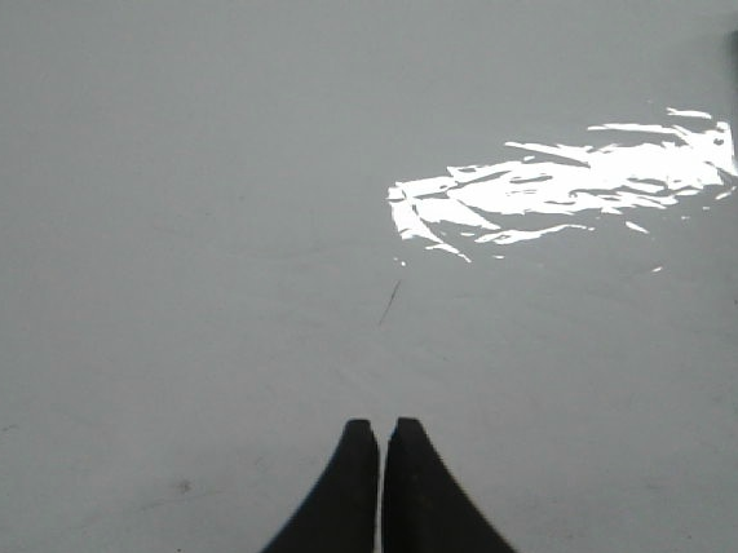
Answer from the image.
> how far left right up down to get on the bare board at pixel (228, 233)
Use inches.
2.1 in to the left and 0.4 in up, then it's aligned.
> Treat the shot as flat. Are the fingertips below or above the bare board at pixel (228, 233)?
In the shot, the fingertips are below the bare board at pixel (228, 233).
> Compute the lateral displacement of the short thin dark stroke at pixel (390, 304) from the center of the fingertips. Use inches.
0.2 in to the right, roughly.
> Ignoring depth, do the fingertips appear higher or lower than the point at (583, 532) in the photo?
In the photo, the fingertips appear higher than the point at (583, 532).
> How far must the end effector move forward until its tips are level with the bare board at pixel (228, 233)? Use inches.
Around 4.8 in to go.
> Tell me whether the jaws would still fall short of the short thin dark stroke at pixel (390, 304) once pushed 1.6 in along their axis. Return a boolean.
True
